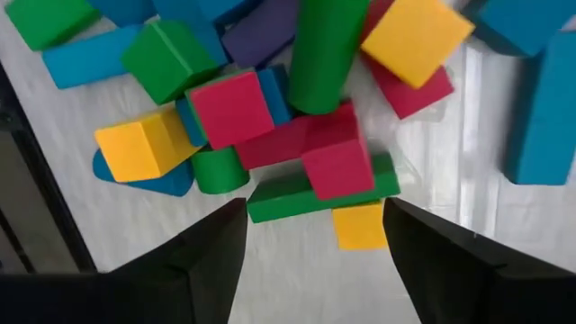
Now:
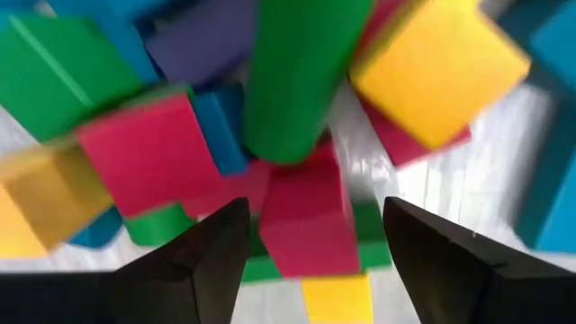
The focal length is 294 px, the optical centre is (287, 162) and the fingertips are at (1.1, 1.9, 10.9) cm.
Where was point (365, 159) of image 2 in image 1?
[378, 117]
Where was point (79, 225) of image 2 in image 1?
[176, 164]
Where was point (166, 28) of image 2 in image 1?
[235, 26]
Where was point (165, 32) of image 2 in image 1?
[235, 29]
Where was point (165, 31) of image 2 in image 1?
[234, 29]
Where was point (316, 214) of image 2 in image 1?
[342, 141]
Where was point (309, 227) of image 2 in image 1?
[336, 151]
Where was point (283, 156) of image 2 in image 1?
[316, 108]
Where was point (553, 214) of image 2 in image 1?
[525, 154]
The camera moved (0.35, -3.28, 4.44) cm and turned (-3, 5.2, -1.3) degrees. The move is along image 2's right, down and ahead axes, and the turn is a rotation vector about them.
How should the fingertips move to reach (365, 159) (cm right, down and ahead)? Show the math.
Same point in image 1: (378, 117)
Lens distortion: small
With the camera's turn undone = (378, 117) rotated by (3, -5.2, 1.3) degrees = (351, 104)
Shift in y = 104 - 159 = -55 px
Pixels from centre = 104 - 162 = -58 px
Depth = (focal length * move down - pixels from centre * move ahead) / shift = (294 * (-3.28) - (-58) * 4.44) / (-55) = (-964.32 - (-257.52)) / (-55) = -706.8 / (-55) = 12.9 cm
Right of the camera = (x - centre x) * depth / focal length = (365 - 287) * 12.9 / 294 = 3.4 cm
Down from the camera = (y - centre y) * depth / focal length = (159 - 162) * 12.9 / 294 = -0.1 cm
Offset = (right, down, depth) - fingertips = (3.4, -0.1, 12.9) - (1.1, 1.9, 10.9) = (2.3, -2.0, 2.0) cm
Between the fingers? no
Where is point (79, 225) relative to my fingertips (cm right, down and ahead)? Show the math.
Same point in image 1: (176, 164)
Lens distortion: small
With the camera's turn undone = (176, 164) rotated by (3, -5.2, 1.3) degrees = (144, 145)
Shift in y = 145 - 225 = -80 px
Pixels from centre = 145 - 162 = -17 px
Depth = (focal length * move down - pixels from centre * move ahead) / shift = (294 * (-3.28) - (-17) * 4.44) / (-80) = (-964.32 - (-75.48)) / (-80) = -888.84 / (-80) = 11.1 cm
Right of the camera = (x - centre x) * depth / focal length = (79 - 287) * 11.1 / 294 = -7.9 cm
Down from the camera = (y - centre y) * depth / focal length = (225 - 162) * 11.1 / 294 = 2.4 cm
Offset = (right, down, depth) - fingertips = (-7.9, 2.4, 11.1) - (1.1, 1.9, 10.9) = (-9.0, 0.5, 0.2) cm
Between the fingers? no
